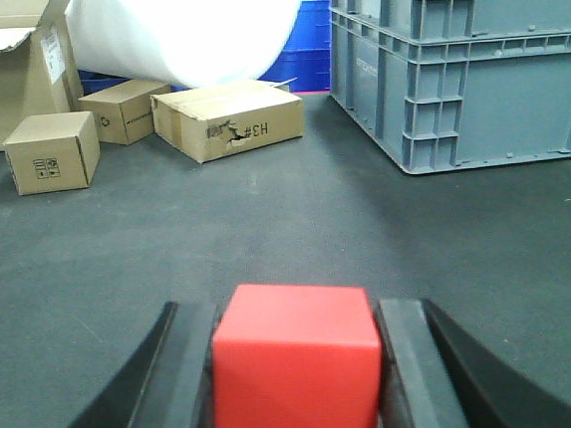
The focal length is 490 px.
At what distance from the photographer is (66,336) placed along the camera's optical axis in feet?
1.79

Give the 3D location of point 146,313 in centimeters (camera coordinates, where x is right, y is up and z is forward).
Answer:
(-15.9, -11.4, 57.3)

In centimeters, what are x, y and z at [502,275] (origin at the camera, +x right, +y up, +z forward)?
(26.1, -7.4, 59.6)

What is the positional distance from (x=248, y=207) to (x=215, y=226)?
71 millimetres

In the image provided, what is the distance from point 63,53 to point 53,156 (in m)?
0.40

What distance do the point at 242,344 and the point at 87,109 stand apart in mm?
1066

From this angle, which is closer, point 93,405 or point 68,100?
point 93,405

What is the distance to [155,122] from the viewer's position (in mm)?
1071

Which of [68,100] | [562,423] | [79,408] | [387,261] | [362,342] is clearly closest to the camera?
[562,423]

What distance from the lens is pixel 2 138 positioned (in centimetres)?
102.3

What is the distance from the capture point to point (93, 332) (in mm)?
548

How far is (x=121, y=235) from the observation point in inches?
28.47

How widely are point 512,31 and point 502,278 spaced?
400mm

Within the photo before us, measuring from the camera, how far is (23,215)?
31.14 inches

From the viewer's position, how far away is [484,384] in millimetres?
76

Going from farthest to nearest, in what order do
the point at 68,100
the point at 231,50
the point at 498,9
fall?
the point at 231,50
the point at 68,100
the point at 498,9

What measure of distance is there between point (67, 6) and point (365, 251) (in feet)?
2.99

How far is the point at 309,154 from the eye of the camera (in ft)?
3.13

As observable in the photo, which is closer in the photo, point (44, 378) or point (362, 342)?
point (362, 342)

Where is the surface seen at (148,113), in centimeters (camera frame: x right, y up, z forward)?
(-29.8, 21.9, 107.8)

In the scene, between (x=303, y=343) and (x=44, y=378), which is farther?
(x=44, y=378)

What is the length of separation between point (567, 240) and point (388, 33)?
0.44 m

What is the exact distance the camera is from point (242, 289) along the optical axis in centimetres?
11.6
